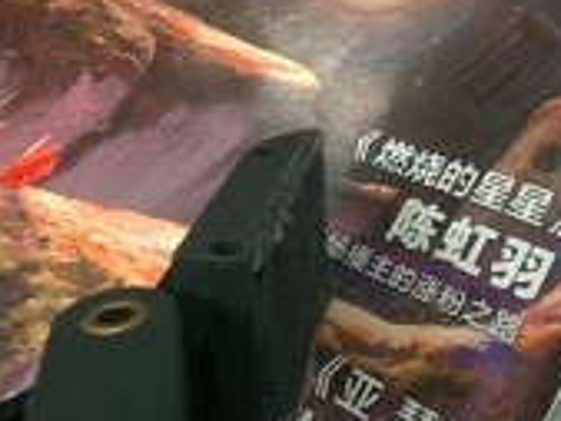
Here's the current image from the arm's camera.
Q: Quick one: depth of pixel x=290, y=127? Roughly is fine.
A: 11 cm.
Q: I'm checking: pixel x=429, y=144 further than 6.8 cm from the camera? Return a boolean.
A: True
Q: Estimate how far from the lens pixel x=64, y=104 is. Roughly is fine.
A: 12 cm.
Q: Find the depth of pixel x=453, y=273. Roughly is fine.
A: 9 cm.
